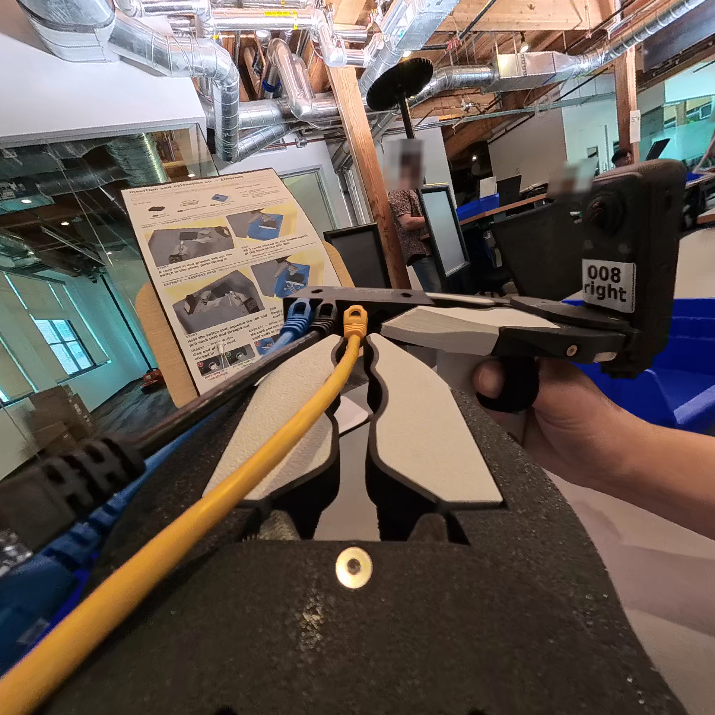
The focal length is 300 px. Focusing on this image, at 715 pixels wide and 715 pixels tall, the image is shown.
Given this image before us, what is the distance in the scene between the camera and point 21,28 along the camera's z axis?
73.41 inches

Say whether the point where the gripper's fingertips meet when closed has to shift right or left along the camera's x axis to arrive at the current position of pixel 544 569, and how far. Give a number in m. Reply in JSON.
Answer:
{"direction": "right", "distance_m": 0.034}

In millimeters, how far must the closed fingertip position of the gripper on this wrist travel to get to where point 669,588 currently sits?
276

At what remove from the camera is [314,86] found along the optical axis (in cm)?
319.1

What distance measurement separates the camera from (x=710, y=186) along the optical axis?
156.91 inches

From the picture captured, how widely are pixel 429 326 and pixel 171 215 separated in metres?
0.565

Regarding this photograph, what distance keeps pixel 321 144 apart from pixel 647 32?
454.7 cm

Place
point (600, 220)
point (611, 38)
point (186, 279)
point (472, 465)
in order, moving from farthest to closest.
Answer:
point (611, 38) → point (186, 279) → point (600, 220) → point (472, 465)

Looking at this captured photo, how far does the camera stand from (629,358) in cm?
18.6

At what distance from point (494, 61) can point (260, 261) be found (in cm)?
522.3

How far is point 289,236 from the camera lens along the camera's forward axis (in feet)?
1.784

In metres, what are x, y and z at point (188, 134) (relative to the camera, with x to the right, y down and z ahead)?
(-1.434, -1.885, 2.542)

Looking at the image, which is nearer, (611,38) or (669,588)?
(669,588)

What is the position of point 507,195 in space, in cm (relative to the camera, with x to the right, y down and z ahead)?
(128.4, -138.6, 256.3)

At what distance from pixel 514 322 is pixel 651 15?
22.466 feet

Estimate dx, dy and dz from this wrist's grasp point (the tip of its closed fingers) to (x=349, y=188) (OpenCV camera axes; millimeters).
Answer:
(-125, -2651, 4568)

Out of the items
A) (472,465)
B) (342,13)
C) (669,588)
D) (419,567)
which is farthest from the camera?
(342,13)

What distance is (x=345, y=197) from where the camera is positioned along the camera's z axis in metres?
4.812

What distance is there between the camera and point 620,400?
11.92 inches

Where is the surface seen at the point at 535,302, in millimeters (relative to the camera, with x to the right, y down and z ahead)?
(121, -37, 204)

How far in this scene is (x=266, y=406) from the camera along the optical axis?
87 millimetres

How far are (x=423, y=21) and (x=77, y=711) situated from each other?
3604 millimetres

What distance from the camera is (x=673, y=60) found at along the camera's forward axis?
15.185 ft

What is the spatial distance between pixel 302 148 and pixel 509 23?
280.8 cm

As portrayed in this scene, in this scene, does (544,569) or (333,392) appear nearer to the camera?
(544,569)

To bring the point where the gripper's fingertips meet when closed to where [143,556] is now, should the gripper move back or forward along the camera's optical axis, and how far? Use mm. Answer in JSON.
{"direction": "back", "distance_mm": 98}
